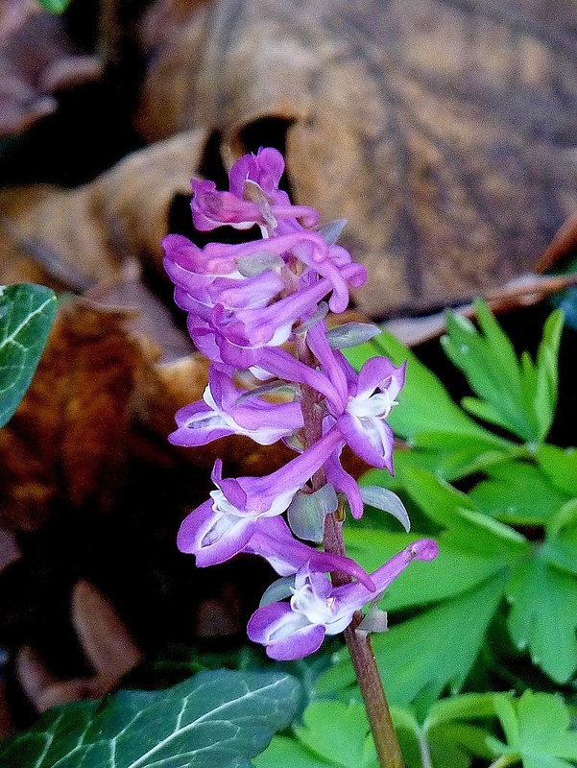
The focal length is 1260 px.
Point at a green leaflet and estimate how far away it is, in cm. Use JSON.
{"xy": [427, 647], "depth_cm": 18.3}
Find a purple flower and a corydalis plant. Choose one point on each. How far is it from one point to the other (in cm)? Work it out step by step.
Purple flower: at (323, 606), depth ≈ 14.4 cm
Corydalis plant: at (312, 413), depth ≈ 14.4 cm
Difference in the image plane ≈ 2.2 cm
Depth difference = 14.4 - 14.4 = 0.0 cm
Straight-line distance = √(difference in the image plane² + depth difference²) = √(2.2² + 0.0²) = 2.2 cm
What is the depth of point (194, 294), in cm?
14.0
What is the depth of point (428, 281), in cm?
27.3
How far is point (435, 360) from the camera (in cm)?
23.9
